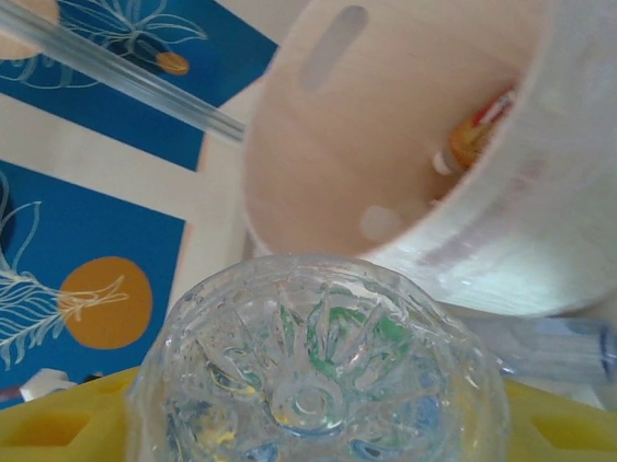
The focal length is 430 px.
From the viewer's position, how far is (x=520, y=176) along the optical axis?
0.21 meters

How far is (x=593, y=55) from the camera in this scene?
0.20 m

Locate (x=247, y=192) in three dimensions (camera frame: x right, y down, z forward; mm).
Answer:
(-51, -32, 361)

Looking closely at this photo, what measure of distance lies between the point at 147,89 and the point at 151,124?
6.7 centimetres

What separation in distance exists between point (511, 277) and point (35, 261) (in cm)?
69.6

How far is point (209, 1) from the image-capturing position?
653mm

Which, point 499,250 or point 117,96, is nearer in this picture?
point 499,250

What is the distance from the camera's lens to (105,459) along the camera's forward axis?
63mm

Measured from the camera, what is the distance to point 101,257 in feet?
2.47

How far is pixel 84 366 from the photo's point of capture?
0.70 metres

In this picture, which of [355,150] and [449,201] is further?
[355,150]

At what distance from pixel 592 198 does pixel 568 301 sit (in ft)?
0.47

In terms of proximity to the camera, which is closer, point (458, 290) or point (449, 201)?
point (449, 201)

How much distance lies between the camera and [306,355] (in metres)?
0.08

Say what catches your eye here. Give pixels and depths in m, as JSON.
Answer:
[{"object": "bin", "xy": [416, 171], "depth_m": 0.484}]

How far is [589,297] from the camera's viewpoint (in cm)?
38.1

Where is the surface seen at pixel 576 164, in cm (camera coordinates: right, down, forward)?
(13.7, -3.4, 22.0)

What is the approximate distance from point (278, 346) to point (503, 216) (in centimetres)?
18.3
